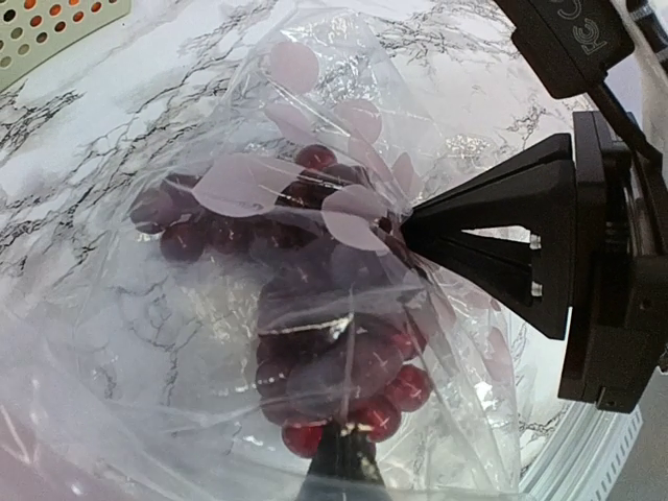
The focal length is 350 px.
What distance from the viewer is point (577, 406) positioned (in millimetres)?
226

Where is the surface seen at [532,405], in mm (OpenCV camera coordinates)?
(137, 105, 211)

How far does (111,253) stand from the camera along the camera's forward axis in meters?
0.155

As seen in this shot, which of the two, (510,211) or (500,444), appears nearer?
(510,211)

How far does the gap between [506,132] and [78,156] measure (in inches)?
13.15

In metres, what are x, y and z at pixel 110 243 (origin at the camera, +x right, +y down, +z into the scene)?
(-0.120, -0.007, 0.156)

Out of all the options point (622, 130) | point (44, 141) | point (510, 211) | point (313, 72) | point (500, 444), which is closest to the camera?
point (622, 130)

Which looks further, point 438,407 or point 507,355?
point 507,355

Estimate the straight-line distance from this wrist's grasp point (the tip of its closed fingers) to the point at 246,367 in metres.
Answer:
0.080

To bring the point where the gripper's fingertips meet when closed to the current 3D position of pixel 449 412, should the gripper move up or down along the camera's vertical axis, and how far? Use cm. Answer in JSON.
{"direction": "down", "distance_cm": 3.6}

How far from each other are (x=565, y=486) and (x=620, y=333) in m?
0.241

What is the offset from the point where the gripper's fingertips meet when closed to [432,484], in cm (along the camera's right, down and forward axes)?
(5.4, 8.3, 8.3)

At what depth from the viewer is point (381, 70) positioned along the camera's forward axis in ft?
0.832

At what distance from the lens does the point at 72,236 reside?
0.150 metres

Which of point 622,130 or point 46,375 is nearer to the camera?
point 622,130

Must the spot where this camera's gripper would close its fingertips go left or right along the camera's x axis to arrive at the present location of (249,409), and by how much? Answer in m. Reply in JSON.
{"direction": "left", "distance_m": 0.044}

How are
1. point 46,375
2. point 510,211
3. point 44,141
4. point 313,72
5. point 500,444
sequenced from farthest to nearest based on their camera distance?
point 313,72 > point 500,444 > point 44,141 > point 46,375 > point 510,211

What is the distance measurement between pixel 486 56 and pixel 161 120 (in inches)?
13.00

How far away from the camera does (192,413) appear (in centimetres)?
14.8

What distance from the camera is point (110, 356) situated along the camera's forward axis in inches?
5.58

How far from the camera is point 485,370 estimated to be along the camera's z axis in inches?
7.87

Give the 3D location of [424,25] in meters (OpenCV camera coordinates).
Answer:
(0.085, -0.236, 0.298)

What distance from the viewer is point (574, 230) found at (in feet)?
0.280

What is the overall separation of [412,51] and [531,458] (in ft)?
1.134

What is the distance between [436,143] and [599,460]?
311 mm

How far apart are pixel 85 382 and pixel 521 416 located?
26.5 cm

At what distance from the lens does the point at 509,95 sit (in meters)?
0.308
